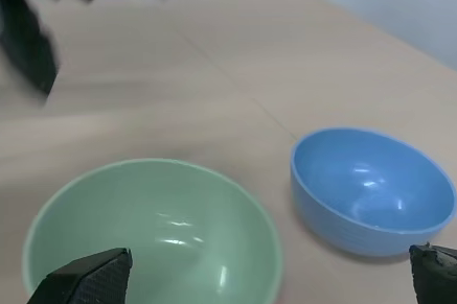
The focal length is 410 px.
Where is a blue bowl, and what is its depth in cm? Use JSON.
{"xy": [367, 191], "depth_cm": 36.7}
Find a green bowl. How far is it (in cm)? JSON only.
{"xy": [202, 240], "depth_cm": 28.3}
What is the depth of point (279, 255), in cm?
23.4
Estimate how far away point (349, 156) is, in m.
0.363
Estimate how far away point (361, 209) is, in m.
0.358
